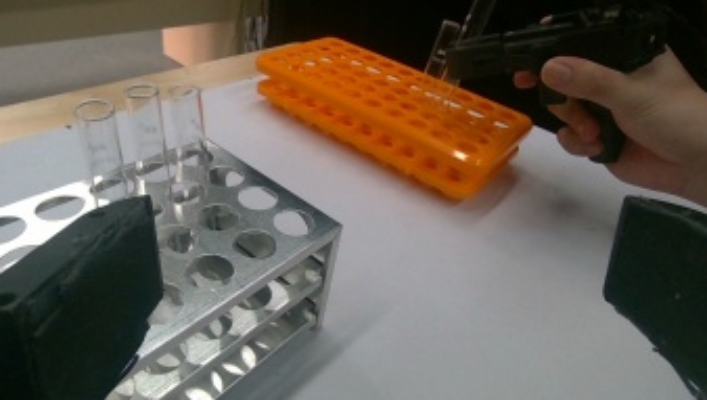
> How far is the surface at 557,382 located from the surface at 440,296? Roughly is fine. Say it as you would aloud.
seventy-nine millimetres
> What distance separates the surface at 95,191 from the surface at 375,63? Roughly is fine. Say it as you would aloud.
three hundred thirty millimetres
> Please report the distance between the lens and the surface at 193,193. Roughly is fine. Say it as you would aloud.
two hundred ten millimetres
